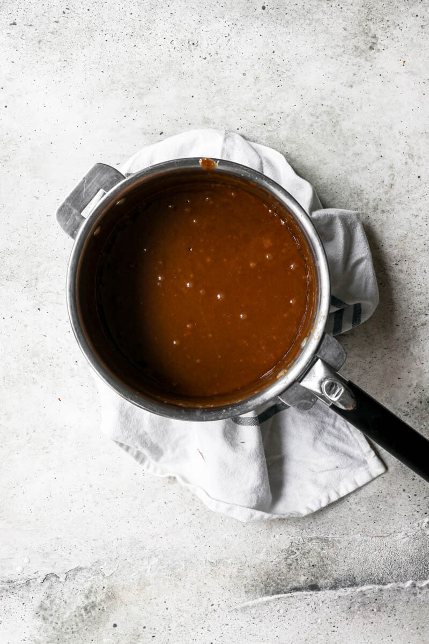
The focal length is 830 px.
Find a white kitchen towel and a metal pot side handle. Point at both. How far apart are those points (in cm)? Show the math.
White kitchen towel: pixel (273, 432), depth ≈ 72.8 cm
Metal pot side handle: pixel (86, 196), depth ≈ 60.2 cm
Offset in the image plane ≈ 23.7 cm
Depth offset = 72.8 - 60.2 = 12.6 cm
Straight-line distance = sqrt(offset in the image plane^2 + depth offset^2) = sqrt(23.7^2 + 12.6^2) = 26.8 cm
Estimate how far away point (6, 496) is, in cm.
75.3
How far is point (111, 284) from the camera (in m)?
0.633
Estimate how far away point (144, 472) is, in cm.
74.3
